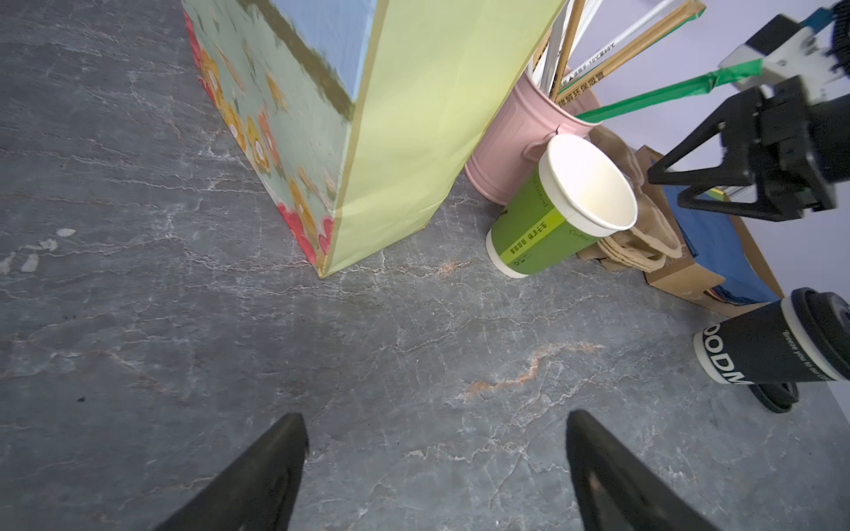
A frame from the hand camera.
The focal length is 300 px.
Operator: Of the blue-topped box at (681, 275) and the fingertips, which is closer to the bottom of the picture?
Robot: The fingertips are closer to the bottom edge than the blue-topped box at (681, 275).
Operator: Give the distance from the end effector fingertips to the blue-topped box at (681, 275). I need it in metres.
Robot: Distance is 0.423m.
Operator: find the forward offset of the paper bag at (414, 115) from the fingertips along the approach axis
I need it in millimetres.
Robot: About 87mm.
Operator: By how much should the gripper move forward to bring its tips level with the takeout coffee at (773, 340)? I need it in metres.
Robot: 0.174m ahead.
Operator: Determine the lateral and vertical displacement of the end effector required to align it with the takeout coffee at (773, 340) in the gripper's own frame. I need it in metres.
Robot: The alignment correction needed for the takeout coffee at (773, 340) in gripper coordinates is 0.356m right and 0.117m down.
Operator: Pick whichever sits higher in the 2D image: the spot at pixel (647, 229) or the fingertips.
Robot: The spot at pixel (647, 229) is higher in the 2D image.
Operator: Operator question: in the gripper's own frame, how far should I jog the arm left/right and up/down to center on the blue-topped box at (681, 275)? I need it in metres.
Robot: It's 0.318m right and 0.094m down in the gripper's frame.
